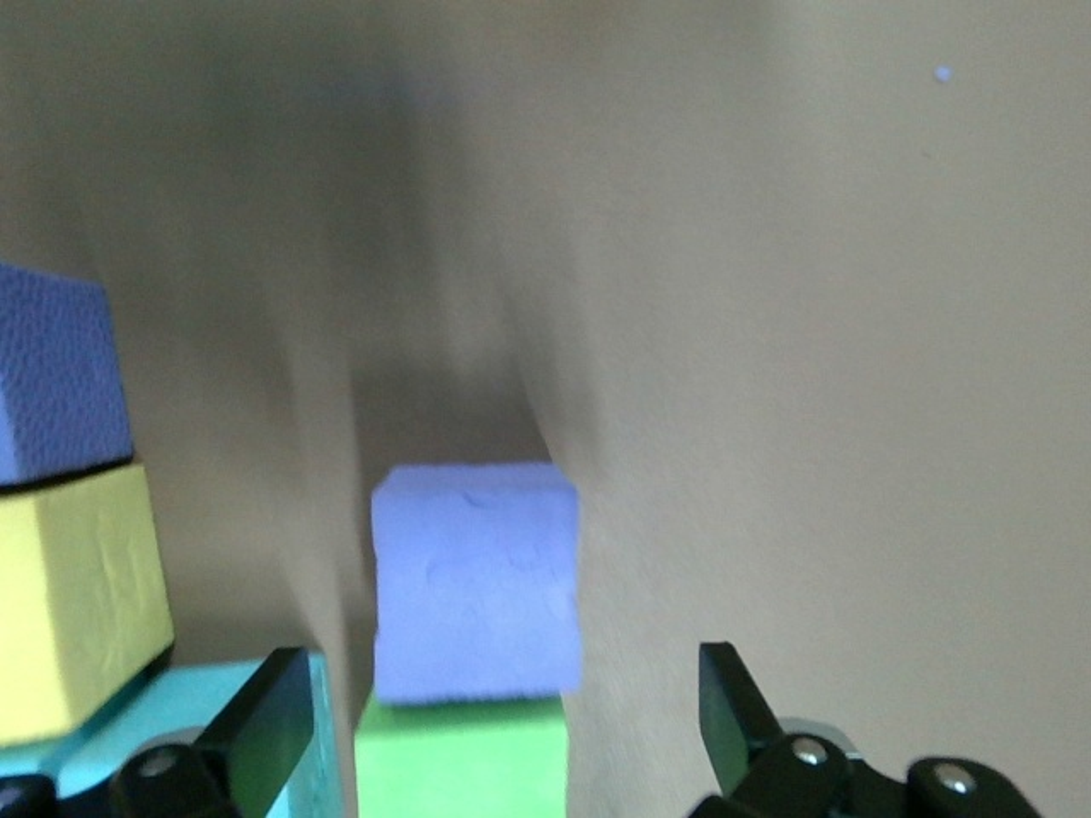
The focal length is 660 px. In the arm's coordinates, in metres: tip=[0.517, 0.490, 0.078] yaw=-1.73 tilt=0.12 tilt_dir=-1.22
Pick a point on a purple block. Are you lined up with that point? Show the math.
Purple block: at (474, 541)
Going straight down, the gripper lands at: (503, 635)
Error right in the image ≈ -0.007 m
Error up in the image ≈ 0.026 m
Image right, in the arm's axes = (cos(yaw), sin(yaw)) = (cos(-1.73), sin(-1.73)) = (-0.159, -0.987)
Image up, in the arm's axes = (-sin(yaw), cos(yaw)) = (0.987, -0.159)
Move = error right × image right + error up × image up = -0.007 × (-0.159, -0.987) + 0.026 × (0.987, -0.159) = (0.027, 0.003) m
Target = tip + move = (0.517, 0.490) + (0.027, 0.003) = (0.544, 0.493) m
Distance to move = √(0.027² + 0.003²) = 0.027 m
Lined up (within 0.02 m)? 0.027 ≥ 0.02, so no
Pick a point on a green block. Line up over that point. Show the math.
Green block: at (483, 759)
Going straight down, the gripper lands at: (503, 635)
Error right in the image ≈ -0.006 m
Error up in the image ≈ -0.036 m
Image right, in the arm's axes = (cos(yaw), sin(yaw)) = (cos(-1.73), sin(-1.73)) = (-0.159, -0.987)
Image up, in the arm's axes = (-sin(yaw), cos(yaw)) = (0.987, -0.159)
Move = error right × image right + error up × image up = -0.006 × (-0.159, -0.987) + (-0.036) × (0.987, -0.159) = (-0.035, 0.012) m
Target = tip + move = (0.517, 0.490) + (-0.035, 0.012) = (0.482, 0.502) m
Distance to move = √((-0.035)² + 0.012²) = 0.037 m
Lined up before moving (within 0.02 m)? 0.037 ≥ 0.02, so no
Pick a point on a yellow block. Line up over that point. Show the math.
Yellow block: at (86, 614)
Going straight down, the gripper lands at: (503, 635)
Error right in the image ≈ -0.119 m
Error up in the image ≈ 0.002 m
Image right, in the arm's axes = (cos(yaw), sin(yaw)) = (cos(-1.73), sin(-1.73)) = (-0.159, -0.987)
Image up, in the arm's axes = (-sin(yaw), cos(yaw)) = (0.987, -0.159)
Move = error right × image right + error up × image up = -0.119 × (-0.159, -0.987) + 0.002 × (0.987, -0.159) = (0.021, 0.117) m
Target = tip + move = (0.517, 0.490) + (0.021, 0.117) = (0.538, 0.607) m
Distance to move = √(0.021² + 0.117²) = 0.119 m
Lined up before moving (within 0.02 m)? 0.119 ≥ 0.02, so no
